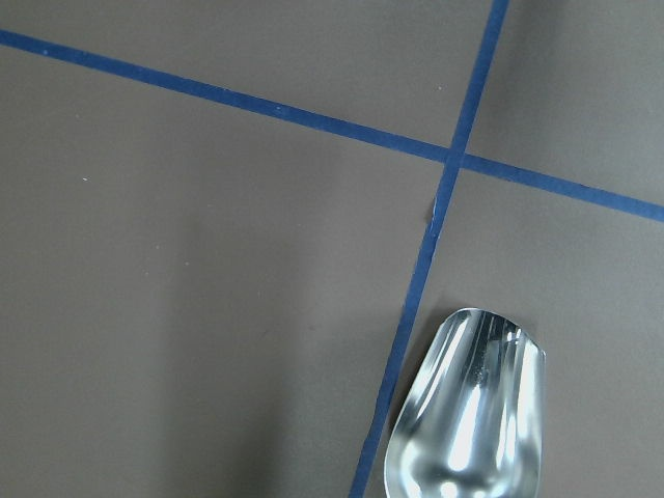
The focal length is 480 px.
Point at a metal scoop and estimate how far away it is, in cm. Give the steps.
Position in the image: (467, 435)
Opposite edges: (405, 402), (542, 407)
Apparent size = √((542 − 405)² + (407 − 402)²) = 137 px
Physical size ≈ 9.1 cm
Depth = focal length × physical size / apparent size = 480 × 9.1 / 137 = 31.9 cm
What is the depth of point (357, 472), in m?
0.341
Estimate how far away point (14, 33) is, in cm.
32.5
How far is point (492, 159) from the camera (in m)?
0.320
